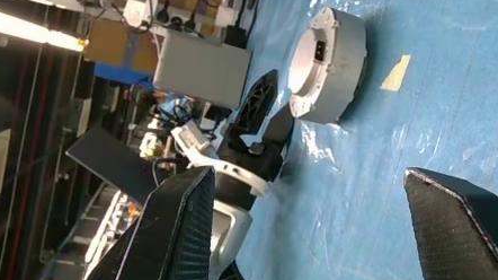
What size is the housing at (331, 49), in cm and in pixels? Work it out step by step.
Physical size ≈ 8.6 cm
Edges: (311, 121), (342, 11)
Size in pixels = √((342 - 311)² + (121 - 11)²) = 114 px
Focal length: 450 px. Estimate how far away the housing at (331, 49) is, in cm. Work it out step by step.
Depth = focal length × physical size / size in pixels = 450 × 8.6 / 114 = 33.9 cm
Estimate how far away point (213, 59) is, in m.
0.861
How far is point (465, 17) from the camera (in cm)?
24.7
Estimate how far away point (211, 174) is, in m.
0.100
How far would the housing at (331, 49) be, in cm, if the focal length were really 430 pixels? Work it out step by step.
Depth = focal length × physical size / size in pixels = 430 × 8.6 / 114 = 32.4 cm
